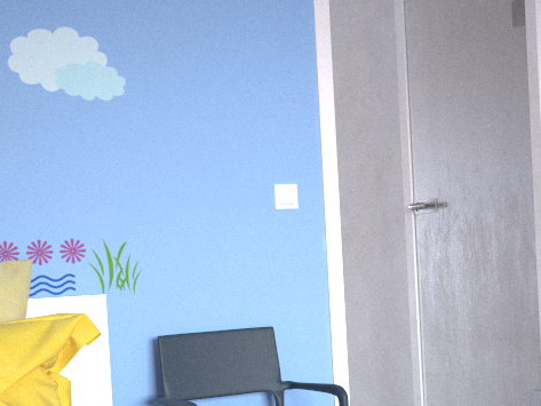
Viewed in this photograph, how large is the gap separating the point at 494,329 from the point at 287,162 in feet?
4.27

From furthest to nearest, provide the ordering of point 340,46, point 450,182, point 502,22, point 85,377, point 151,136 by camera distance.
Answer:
point 340,46 → point 450,182 → point 502,22 → point 151,136 → point 85,377

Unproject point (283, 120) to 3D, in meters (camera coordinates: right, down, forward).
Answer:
(0.04, -0.27, 3.33)

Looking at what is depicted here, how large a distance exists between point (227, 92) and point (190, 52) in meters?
0.17

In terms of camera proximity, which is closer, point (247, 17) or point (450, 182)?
point (247, 17)

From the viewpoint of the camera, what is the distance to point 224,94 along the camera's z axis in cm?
326

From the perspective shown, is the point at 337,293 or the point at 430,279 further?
the point at 430,279

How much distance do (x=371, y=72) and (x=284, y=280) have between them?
2230 mm

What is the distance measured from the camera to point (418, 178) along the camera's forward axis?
4.54 meters

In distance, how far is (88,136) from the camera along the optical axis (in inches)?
121

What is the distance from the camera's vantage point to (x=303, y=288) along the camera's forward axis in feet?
10.9

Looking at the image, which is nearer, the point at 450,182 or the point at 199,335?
the point at 199,335

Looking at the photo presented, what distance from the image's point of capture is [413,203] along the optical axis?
4564 mm

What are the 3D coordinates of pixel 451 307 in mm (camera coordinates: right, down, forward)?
(780, 448, 4326)

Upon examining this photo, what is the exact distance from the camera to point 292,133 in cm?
334

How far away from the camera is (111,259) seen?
10.1ft

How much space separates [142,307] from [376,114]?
2436 mm

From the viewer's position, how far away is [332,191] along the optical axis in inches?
133

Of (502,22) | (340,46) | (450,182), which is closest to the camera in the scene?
(502,22)

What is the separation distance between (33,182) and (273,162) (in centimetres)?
77

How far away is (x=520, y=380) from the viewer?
392 centimetres

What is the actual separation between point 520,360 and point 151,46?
6.21 feet

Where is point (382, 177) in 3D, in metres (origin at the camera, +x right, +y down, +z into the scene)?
(0.57, -0.13, 5.17)
